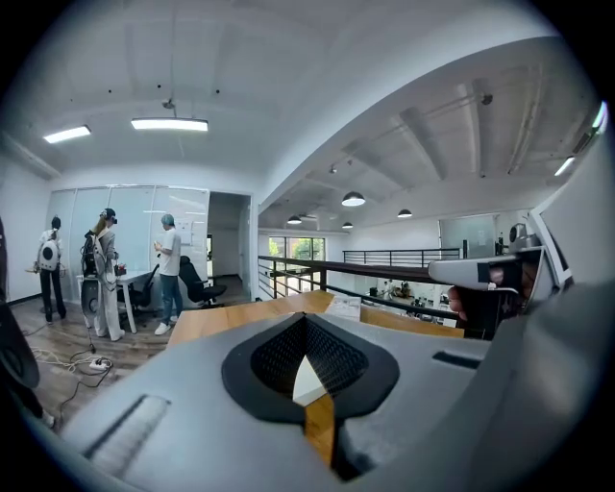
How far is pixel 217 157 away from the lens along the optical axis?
254.1cm

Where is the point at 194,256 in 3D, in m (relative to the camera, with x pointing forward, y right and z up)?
(2.337, -2.072, -0.255)

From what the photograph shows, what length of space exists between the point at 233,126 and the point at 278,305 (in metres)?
3.267

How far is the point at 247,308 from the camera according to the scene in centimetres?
78.3

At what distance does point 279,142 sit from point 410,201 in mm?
5381

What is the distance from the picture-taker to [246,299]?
298.8cm

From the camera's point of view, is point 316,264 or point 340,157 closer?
point 316,264

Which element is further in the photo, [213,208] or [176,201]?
[213,208]

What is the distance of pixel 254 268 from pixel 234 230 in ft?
11.011

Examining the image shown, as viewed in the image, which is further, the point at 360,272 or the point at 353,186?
the point at 353,186

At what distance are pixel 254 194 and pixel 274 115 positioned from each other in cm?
163.7

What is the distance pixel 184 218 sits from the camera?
88.43 inches

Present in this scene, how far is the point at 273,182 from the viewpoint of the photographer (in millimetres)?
2395

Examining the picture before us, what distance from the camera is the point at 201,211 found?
242.9cm

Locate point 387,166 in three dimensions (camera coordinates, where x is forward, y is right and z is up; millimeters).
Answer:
(3616, 2433, 2230)

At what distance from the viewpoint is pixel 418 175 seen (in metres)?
3.770

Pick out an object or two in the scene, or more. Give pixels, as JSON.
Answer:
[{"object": "folder", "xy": [306, 379]}]

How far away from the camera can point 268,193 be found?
2.584 meters
